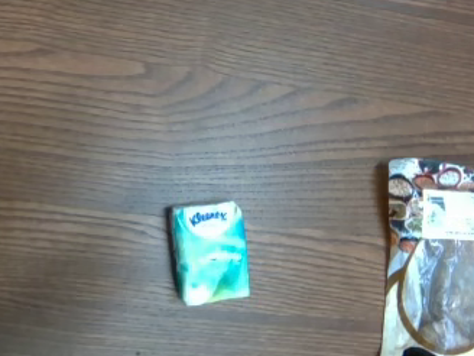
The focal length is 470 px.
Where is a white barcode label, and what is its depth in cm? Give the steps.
Location: (450, 206)
Opposite edges: (451, 237), (453, 191)
Span in the image = sqrt((453 - 451)**2 + (237 - 191)**2) = 46 px
Actual span ~ 4.1 cm
Depth = focal length * actual span / span in the image = 470 * 4.1 / 46 = 41.9 cm
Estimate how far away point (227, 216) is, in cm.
36.1
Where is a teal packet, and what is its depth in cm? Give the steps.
Location: (208, 226)
Opposite edges: (205, 205), (216, 300)
Span in the image = sqrt((216 - 205)**2 + (300 - 205)**2) = 96 px
Actual span ~ 7.3 cm
Depth = focal length * actual span / span in the image = 470 * 7.3 / 96 = 35.7 cm
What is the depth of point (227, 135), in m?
0.390
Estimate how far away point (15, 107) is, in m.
0.367
